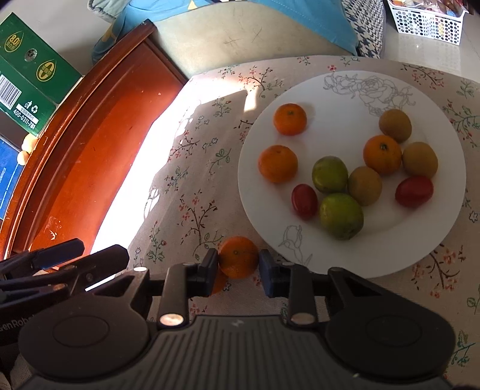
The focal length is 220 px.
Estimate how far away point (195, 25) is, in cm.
26.5
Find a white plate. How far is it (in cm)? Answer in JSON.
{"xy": [344, 104], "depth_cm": 18.6}
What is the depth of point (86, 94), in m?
0.25
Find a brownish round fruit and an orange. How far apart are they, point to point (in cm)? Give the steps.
Brownish round fruit: at (420, 161), depth ≈ 11.4 cm
Orange: at (277, 161), depth ≈ 17.3 cm
Offset across the image ≈ 9.5 cm
Depth offset = 17.3 − 11.4 = 5.9 cm
Straight-line distance = √(offset across the image² + depth offset²) = √(9.5² + 5.9²) = 11.2 cm
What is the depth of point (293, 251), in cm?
15.1
